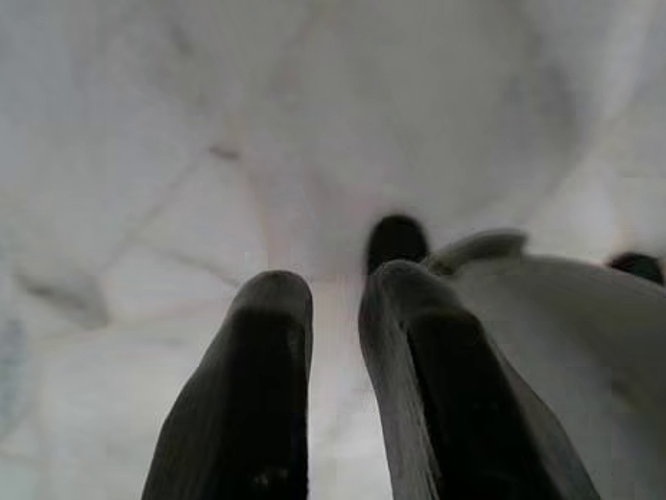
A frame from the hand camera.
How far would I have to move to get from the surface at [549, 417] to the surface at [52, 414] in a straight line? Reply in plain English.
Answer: I get 73.0 centimetres.
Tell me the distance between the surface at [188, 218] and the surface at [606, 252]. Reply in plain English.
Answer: Somewhere around 47.6 centimetres.
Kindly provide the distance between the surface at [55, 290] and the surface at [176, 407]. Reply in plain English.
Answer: It comes to 66.5 centimetres.
